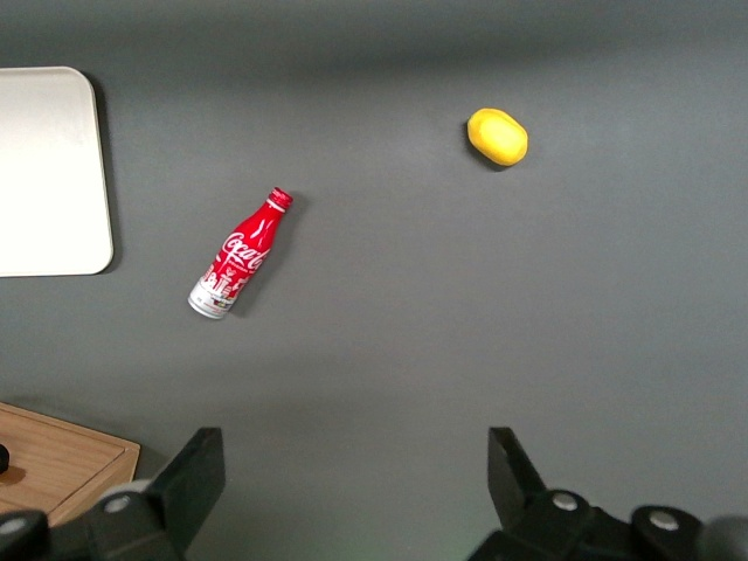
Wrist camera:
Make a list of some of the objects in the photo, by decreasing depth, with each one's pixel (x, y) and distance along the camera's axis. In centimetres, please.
1. white tray: [55, 220], 60.0 cm
2. red Coca-Cola bottle: [243, 251], 57.2 cm
3. wooden box: [59, 468], 56.5 cm
4. yellow lemon: [494, 133], 54.4 cm

